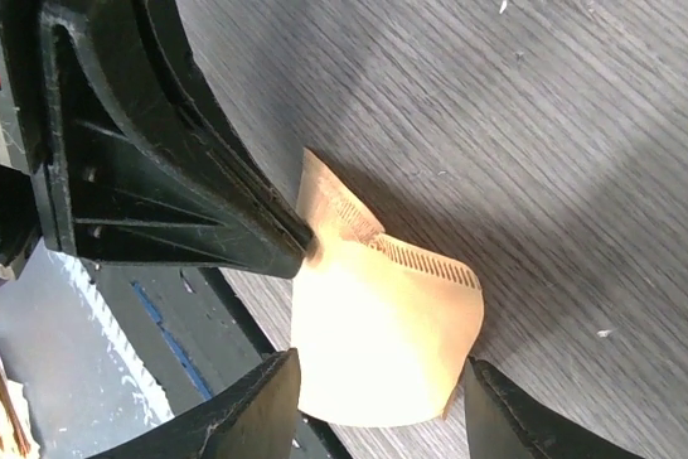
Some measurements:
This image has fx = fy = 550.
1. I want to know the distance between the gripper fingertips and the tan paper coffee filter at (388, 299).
I'd put it at 0.048 meters.
